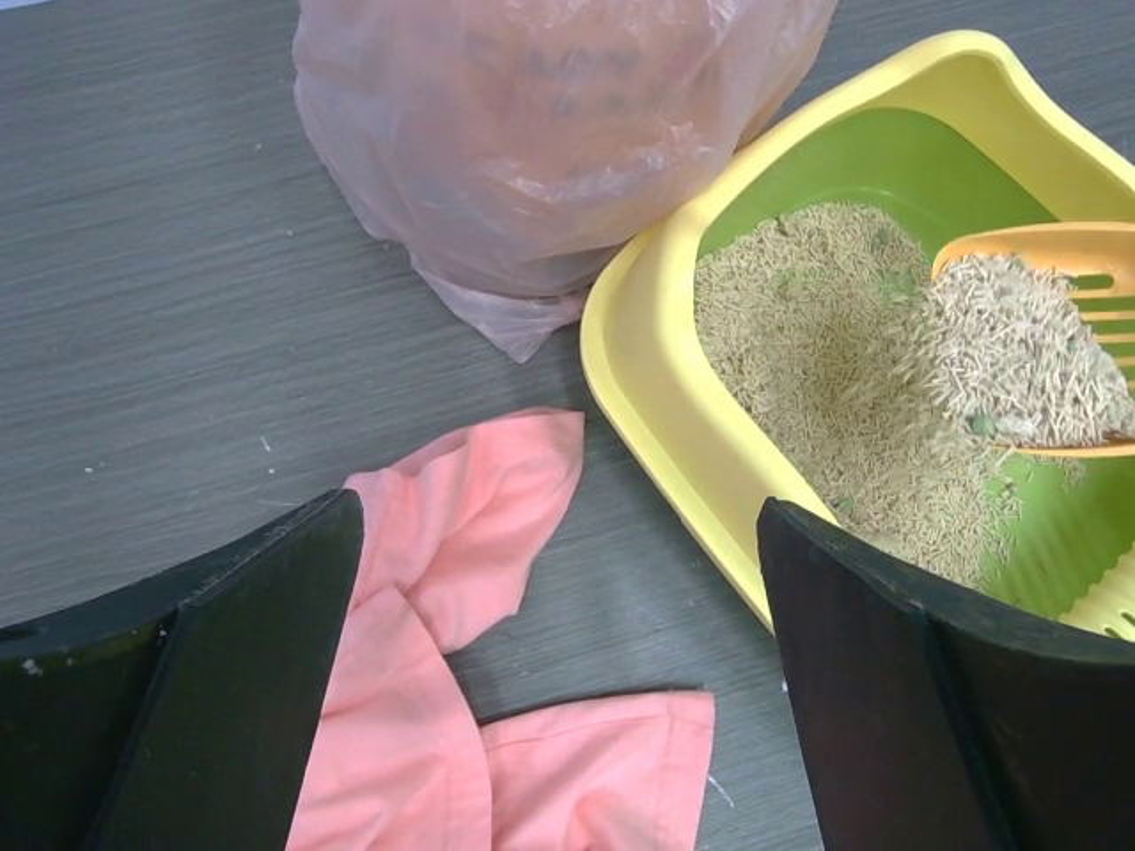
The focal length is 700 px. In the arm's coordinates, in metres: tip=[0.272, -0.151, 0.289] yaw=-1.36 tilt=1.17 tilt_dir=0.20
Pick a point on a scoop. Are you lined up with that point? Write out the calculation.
Scoop: pixel (1096, 249)
Spot straight below the gripper: (549, 589)
Gap right in the picture ≈ 0.243 m
Gap up in the picture ≈ 0.139 m
Picture right, in the arm's axes = (cos(yaw), sin(yaw)) = (cos(-1.36), sin(-1.36)) = (0.209, -0.978)
Picture up, in the arm's axes = (-sin(yaw), cos(yaw)) = (0.978, 0.209)
Move = gap right × picture right + gap up × picture up = 0.243 × (0.209, -0.978) + 0.139 × (0.978, 0.209) = (0.187, -0.209) m
New position = tip + move = (0.272, -0.151) + (0.187, -0.209) = (0.459, -0.360) m
Distance to move = √(0.187² + (-0.209)²) = 0.280 m
Lined up (within 0.02 m)? 0.280 ≥ 0.02, so no
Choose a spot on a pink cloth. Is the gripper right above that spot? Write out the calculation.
Pink cloth: pixel (605, 772)
Spot straight below the gripper: (549, 589)
Gap right in the picture ≈ 0.032 m
Gap up in the picture ≈ -0.098 m
Picture right, in the arm's axes = (cos(yaw), sin(yaw)) = (cos(-1.36), sin(-1.36)) = (0.209, -0.978)
Picture up, in the arm's axes = (-sin(yaw), cos(yaw)) = (0.978, 0.209)
Move = gap right × picture right + gap up × picture up = 0.032 × (0.209, -0.978) + (-0.098) × (0.978, 0.209) = (-0.089, -0.052) m
New position = tip + move = (0.272, -0.151) + (-0.089, -0.052) = (0.183, -0.203) m
Distance to move = √((-0.089)² + (-0.052)²) = 0.103 m
Lined up (within 0.02 m)? 0.103 ≥ 0.02, so no
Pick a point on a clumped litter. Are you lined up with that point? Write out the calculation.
Clumped litter: pixel (806, 305)
Spot straight below the gripper: (549, 589)
Gap right in the picture ≈ 0.163 m
Gap up in the picture ≈ 0.178 m
Picture right, in the arm's axes = (cos(yaw), sin(yaw)) = (cos(-1.36), sin(-1.36)) = (0.209, -0.978)
Picture up, in the arm's axes = (-sin(yaw), cos(yaw)) = (0.978, 0.209)
Move = gap right × picture right + gap up × picture up = 0.163 × (0.209, -0.978) + 0.178 × (0.978, 0.209) = (0.208, -0.122) m
New position = tip + move = (0.272, -0.151) + (0.208, -0.122) = (0.480, -0.273) m
Distance to move = √(0.208² + (-0.122)²) = 0.241 m
Lined up (within 0.02 m)? 0.241 ≥ 0.02, so no
